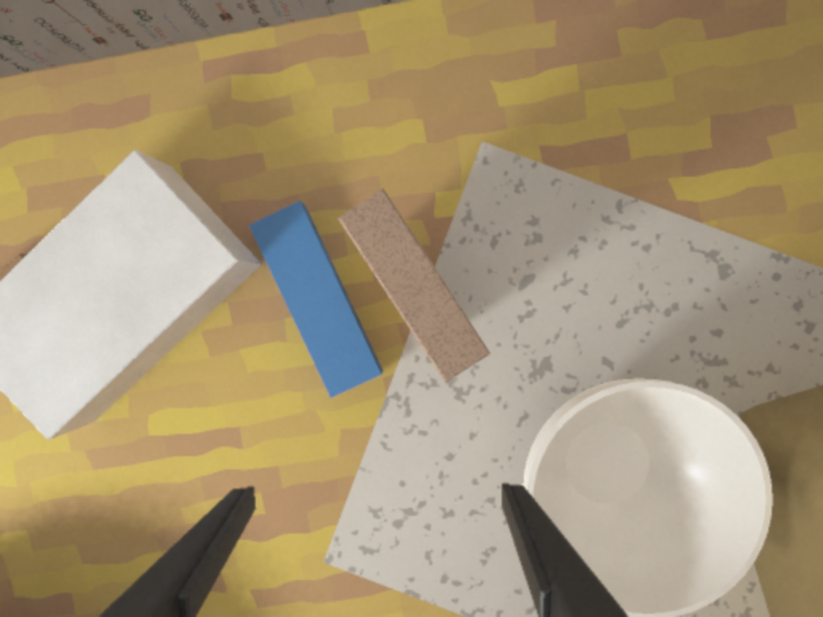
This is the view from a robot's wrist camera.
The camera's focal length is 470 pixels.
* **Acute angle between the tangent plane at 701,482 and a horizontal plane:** 51 degrees
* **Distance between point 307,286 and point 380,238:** 11.8 centimeters
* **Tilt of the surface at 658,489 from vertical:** 53 degrees
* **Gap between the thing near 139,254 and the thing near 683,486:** 17.6 centimeters
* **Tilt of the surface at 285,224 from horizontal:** 0 degrees
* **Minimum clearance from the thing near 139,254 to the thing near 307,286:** 0.6 centimeters
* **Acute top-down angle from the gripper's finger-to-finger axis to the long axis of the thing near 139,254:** 42 degrees
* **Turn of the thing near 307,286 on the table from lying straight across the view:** 65 degrees
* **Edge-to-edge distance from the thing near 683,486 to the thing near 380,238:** 5.8 centimeters
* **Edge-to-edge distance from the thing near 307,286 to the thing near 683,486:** 8.9 centimeters
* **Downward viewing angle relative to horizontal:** 87 degrees
